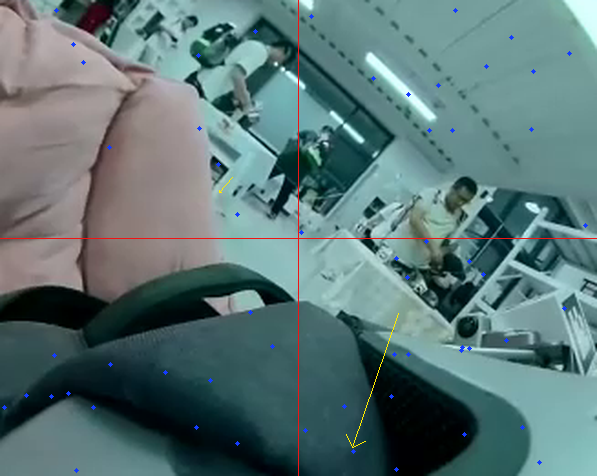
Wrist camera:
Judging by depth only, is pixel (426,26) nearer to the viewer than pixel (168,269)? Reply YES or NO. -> NO.
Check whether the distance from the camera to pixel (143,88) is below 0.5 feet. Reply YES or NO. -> NO.
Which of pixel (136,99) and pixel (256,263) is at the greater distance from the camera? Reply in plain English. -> The farther one is pixel (256,263).
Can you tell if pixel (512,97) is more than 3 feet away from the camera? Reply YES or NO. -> YES.
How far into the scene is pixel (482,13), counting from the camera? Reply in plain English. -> It's about 5.0 feet away.
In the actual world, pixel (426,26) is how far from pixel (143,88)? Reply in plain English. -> ~10.3 feet
